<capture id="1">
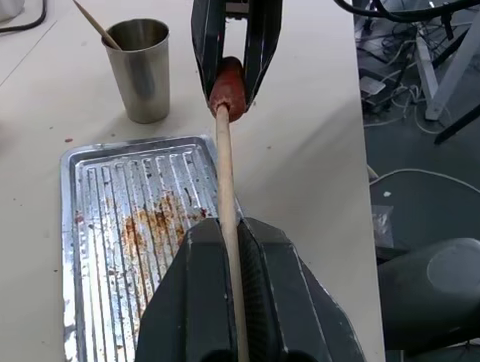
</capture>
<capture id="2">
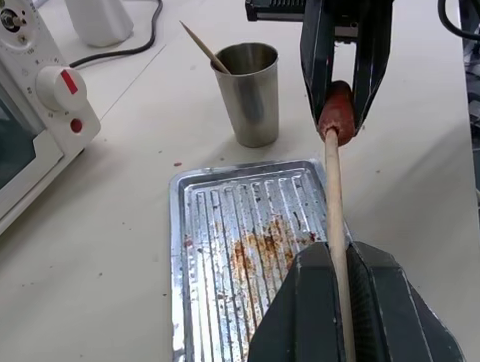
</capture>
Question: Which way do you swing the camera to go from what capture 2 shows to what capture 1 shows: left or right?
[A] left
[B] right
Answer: [B] right

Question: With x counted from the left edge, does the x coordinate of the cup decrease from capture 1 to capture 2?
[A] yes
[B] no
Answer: [B] no

